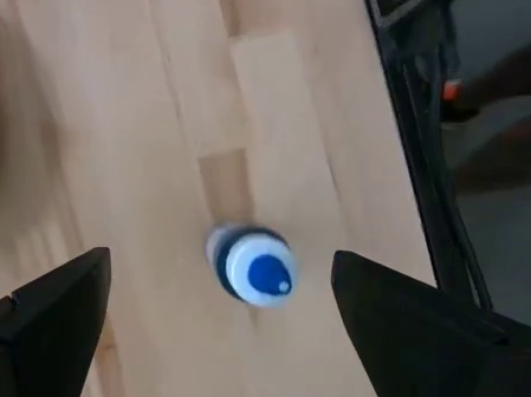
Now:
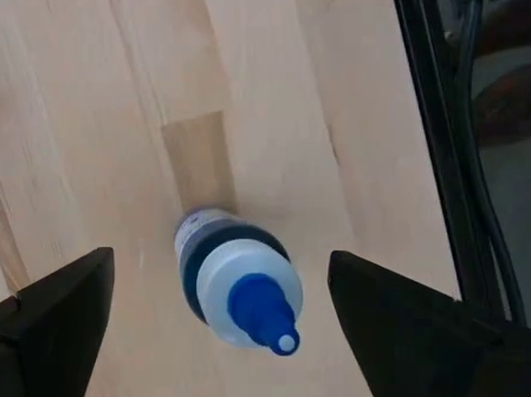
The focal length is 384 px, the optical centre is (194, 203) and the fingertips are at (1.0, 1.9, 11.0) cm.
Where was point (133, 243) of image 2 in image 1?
[172, 247]
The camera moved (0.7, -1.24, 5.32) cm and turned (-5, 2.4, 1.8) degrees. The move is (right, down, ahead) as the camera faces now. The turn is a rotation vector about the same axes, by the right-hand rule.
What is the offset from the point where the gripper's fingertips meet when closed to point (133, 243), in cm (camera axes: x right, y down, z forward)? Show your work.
Match in image 1: (172, 247)
Lens distortion: small
Corrected for the turn = (172, 247) rotated by (5, -2.4, -1.8) degrees = (157, 214)
Parallax in y = 214 − 243 = -29 px
Pixels from centre = 214 − 203 = 11 px
Depth = (focal length × move down − pixels from centre × move ahead) ÷ parallax = (384 × (-1.24) − 11 × 5.32) ÷ (-29) = (-476.16 − 58.52) ÷ (-29) = -534.68 ÷ (-29) = 18.4 cm
Right of the camera = (x − centre x) × depth ÷ focal length = (133 − 194) × 18.4 ÷ 384 = -2.9 cm
Down from the camera = (y − centre y) × depth ÷ focal length = (243 − 203) × 18.4 ÷ 384 = 1.9 cm
From the fingertips = (right, down, depth) − fingertips = (-2.9, 1.9, 18.4) − (1.0, 1.9, 11.0) = (-3.9, 0.0, 7.4) cm
Would closing now pinch that exact spot? no
